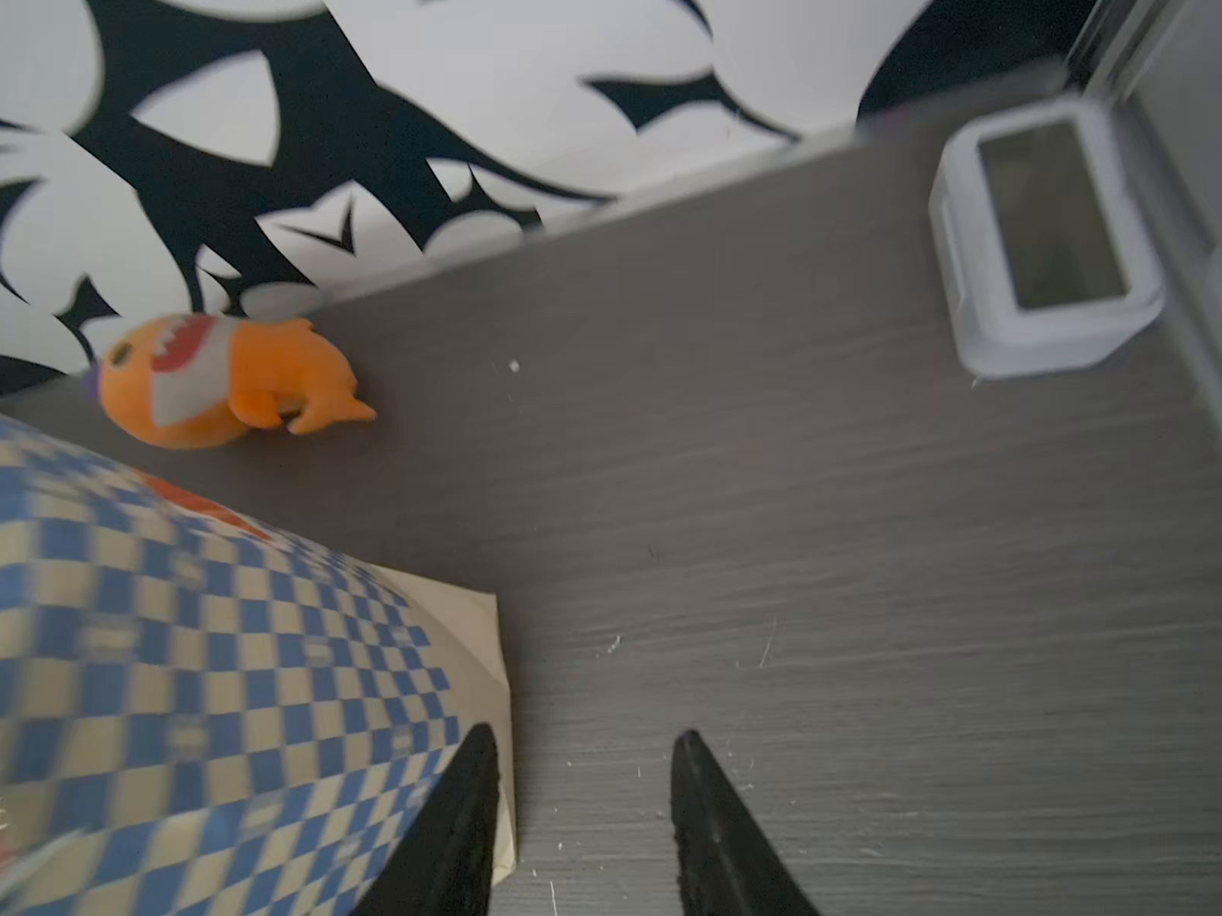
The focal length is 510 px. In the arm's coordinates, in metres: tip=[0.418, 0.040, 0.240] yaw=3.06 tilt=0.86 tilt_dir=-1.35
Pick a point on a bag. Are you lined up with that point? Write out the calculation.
Bag: at (200, 635)
Spot straight below the gripper: (721, 689)
Offset right in the image ≈ -0.119 m
Offset up in the image ≈ 0.020 m
Image right, in the arm's axes = (cos(yaw), sin(yaw)) = (cos(3.06), sin(3.06)) = (-0.997, 0.082)
Image up, in the arm's axes = (-sin(yaw), cos(yaw)) = (-0.082, -0.997)
Move = offset right · image right + offset up · image up = -0.119 · (-0.997, 0.082) + 0.020 · (-0.082, -0.997) = (0.117, -0.030) m
Target = tip + move = (0.418, 0.040) + (0.117, -0.030) = (0.535, 0.010) m
Length of the move = √(0.117² + (-0.030)²) = 0.121 m
Lined up (within 0.02 m)? 0.121 ≥ 0.02, so no
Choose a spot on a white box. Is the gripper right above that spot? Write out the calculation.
White box: at (1041, 246)
Spot straight below the gripper: (721, 689)
Offset right in the image ≈ 0.187 m
Offset up in the image ≈ 0.210 m
Image right, in the arm's axes = (cos(yaw), sin(yaw)) = (cos(3.06), sin(3.06)) = (-0.997, 0.082)
Image up, in the arm's axes = (-sin(yaw), cos(yaw)) = (-0.082, -0.997)
Move = offset right · image right + offset up · image up = 0.187 · (-0.997, 0.082) + 0.210 · (-0.082, -0.997) = (-0.204, -0.194) m
Target = tip + move = (0.418, 0.040) + (-0.204, -0.194) = (0.214, -0.154) m
Length of the move = √((-0.204)² + (-0.194)²) = 0.282 m
Lined up (within 0.02 m)? 0.282 ≥ 0.02, so no
